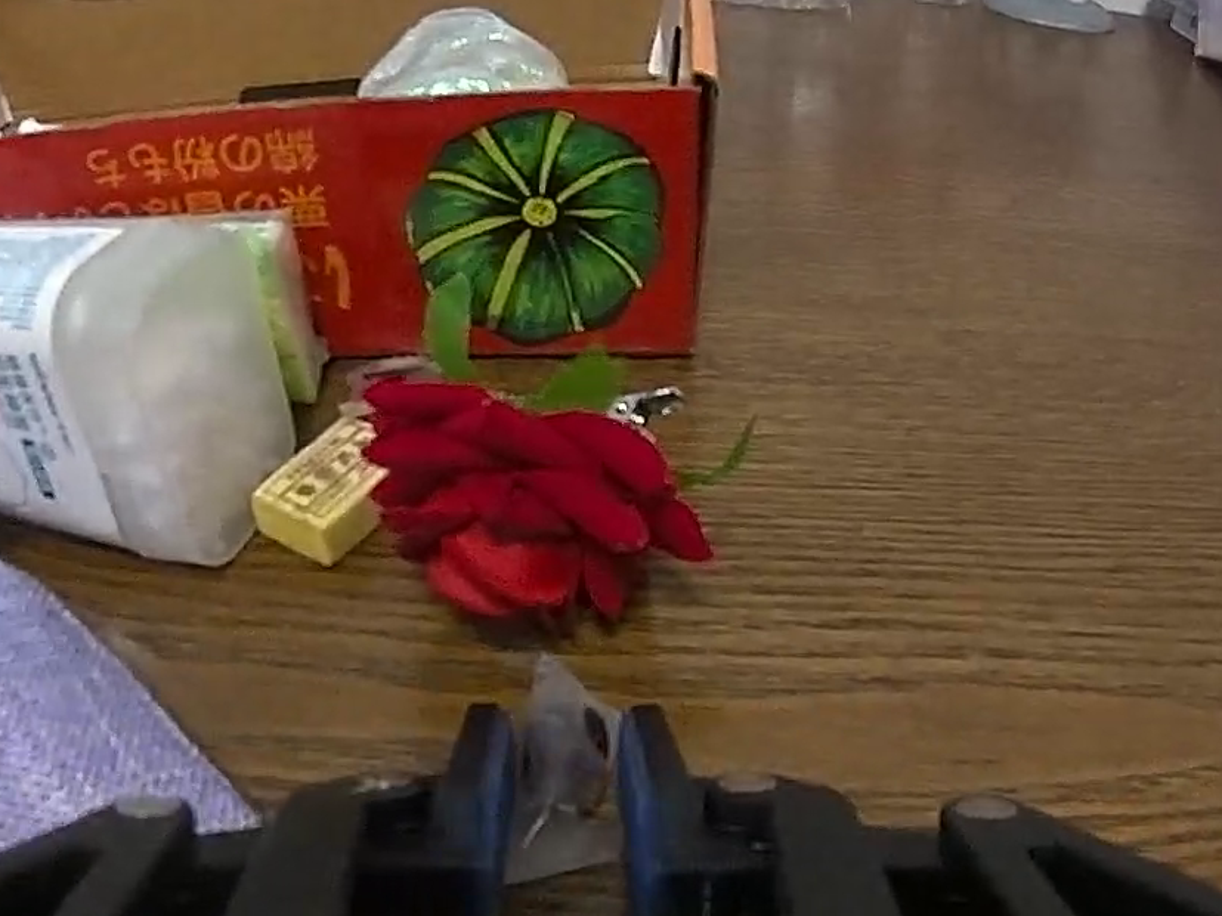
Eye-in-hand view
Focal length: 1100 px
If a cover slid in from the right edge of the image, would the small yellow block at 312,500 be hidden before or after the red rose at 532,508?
after
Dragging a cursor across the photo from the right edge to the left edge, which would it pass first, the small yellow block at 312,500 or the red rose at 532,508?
the red rose
